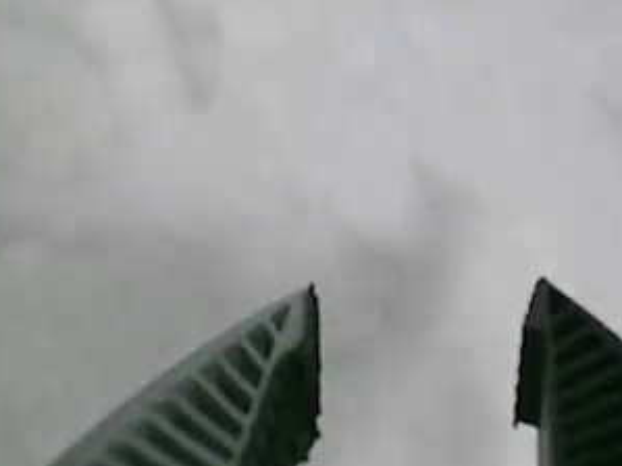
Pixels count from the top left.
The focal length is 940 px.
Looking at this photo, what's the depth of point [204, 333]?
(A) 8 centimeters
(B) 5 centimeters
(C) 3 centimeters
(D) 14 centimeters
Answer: (D)
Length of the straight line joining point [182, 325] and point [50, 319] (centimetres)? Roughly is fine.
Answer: 2 centimeters
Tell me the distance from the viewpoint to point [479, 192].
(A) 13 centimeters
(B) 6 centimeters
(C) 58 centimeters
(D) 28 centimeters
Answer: (A)
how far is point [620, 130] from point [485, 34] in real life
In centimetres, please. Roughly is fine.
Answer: 2 centimeters
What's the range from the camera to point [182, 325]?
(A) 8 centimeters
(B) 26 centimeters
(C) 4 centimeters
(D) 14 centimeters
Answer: (D)
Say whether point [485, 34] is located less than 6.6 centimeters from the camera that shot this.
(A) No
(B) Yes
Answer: (A)
